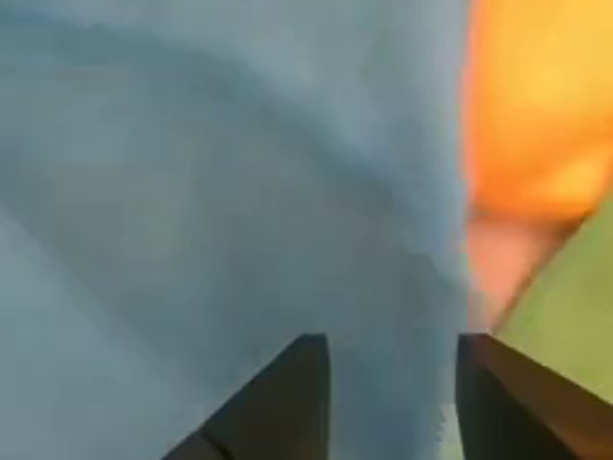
<question>So is the spot at (543, 151) further from the camera than 30 cm, would you say? Return JSON.</question>
<answer>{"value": false}</answer>
<question>The spot at (595, 456) closer than 10 cm to the lens? Return JSON.</question>
<answer>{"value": true}</answer>
<question>In this picture, how far from the camera is the spot at (273, 242), in centimetres? No need to be exact. Return JSON.</question>
<answer>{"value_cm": 19}</answer>
<question>the depth at the spot at (581, 266), in centimetres? No need to be exact. Return JSON.</question>
<answer>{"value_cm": 20}</answer>
<question>Tell me the distance from the camera to the spot at (468, 231). Report lengths in centimetres. No need to be exact. Return JSON.</question>
<answer>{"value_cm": 20}</answer>
<question>How far from the camera would you say the spot at (36, 31) is, in centimetres? No need to be exact. Return JSON.</question>
<answer>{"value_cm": 19}</answer>
<question>How far does the spot at (536, 442) lie from the point of view of this shot, in centimetres? No need to be exact. Return JSON.</question>
<answer>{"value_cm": 8}</answer>
<question>How much is the distance from the spot at (273, 242) to the spot at (36, 31), in centimetres? No need to be exact. Return JSON.</question>
<answer>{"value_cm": 8}</answer>
